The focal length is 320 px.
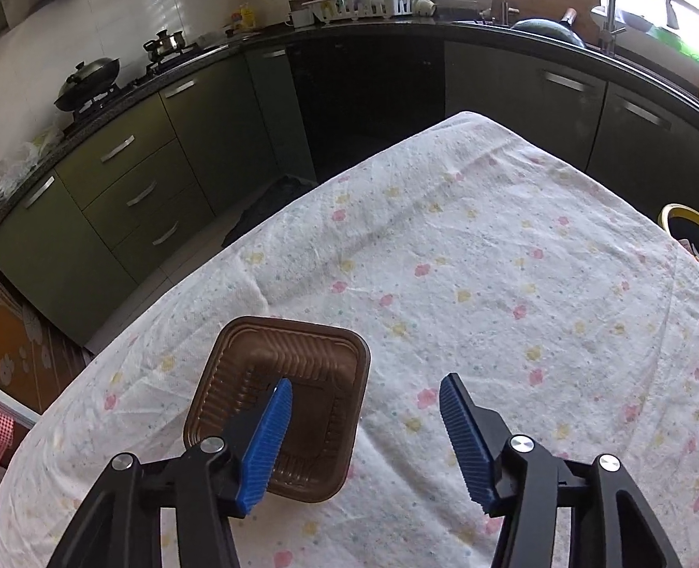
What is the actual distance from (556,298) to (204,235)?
140.7 centimetres

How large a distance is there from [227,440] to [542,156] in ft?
1.027

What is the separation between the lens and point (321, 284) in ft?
0.573

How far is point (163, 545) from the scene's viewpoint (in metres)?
0.096

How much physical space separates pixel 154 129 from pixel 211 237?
0.565m

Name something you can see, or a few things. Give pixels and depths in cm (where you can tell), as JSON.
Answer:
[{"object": "floral tablecloth", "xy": [494, 285], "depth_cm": 16.6}, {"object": "brown ribbed plastic tray", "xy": [312, 367]}]

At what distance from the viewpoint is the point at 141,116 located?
2.816 ft

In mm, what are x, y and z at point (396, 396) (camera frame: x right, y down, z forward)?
(21, 50, 136)

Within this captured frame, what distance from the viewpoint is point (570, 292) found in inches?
6.12

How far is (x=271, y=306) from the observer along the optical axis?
6.46 inches

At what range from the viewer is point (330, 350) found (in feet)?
0.424

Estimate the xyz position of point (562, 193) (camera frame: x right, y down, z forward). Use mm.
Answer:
(172, -77, 211)

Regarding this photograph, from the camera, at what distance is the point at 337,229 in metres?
0.185

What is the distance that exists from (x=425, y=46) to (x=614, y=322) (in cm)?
80.5

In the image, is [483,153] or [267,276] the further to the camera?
[483,153]

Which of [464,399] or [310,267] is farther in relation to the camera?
[310,267]

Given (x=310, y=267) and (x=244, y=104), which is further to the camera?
(x=244, y=104)

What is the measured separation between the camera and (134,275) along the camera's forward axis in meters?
1.112
